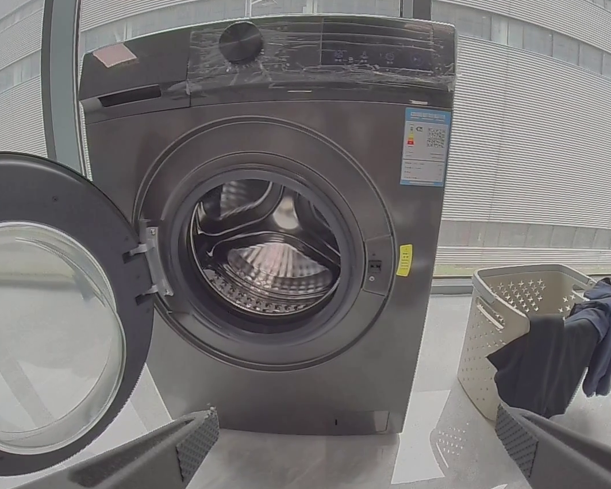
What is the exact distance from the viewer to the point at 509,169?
110.9 cm

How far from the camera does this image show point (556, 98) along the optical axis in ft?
3.170

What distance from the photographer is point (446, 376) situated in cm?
78.9

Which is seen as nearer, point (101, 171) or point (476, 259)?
point (101, 171)

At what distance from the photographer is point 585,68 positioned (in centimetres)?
88.5

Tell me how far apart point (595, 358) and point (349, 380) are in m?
0.619

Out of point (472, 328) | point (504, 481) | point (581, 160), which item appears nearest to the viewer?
point (504, 481)

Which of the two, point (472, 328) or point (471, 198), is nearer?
point (472, 328)

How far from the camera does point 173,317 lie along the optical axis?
0.558 metres

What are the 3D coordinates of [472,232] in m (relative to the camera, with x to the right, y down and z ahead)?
(0.756, -0.063, 1.228)

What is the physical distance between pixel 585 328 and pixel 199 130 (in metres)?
0.857

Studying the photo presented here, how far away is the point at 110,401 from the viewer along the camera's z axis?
1.137 feet

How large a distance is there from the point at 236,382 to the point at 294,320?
0.192 metres

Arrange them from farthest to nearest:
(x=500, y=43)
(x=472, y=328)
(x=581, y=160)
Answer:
(x=581, y=160) → (x=500, y=43) → (x=472, y=328)

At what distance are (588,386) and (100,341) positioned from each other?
104.1cm

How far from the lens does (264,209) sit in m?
0.722

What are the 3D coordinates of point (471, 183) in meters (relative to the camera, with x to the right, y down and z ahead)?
(0.705, -0.275, 1.151)

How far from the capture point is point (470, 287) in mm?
1222

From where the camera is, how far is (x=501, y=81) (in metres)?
0.985

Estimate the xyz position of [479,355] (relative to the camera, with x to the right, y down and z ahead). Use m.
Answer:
(0.432, 0.279, 0.639)

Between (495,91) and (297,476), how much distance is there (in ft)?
4.836

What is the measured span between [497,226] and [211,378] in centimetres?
129.9

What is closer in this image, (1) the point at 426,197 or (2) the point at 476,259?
(1) the point at 426,197
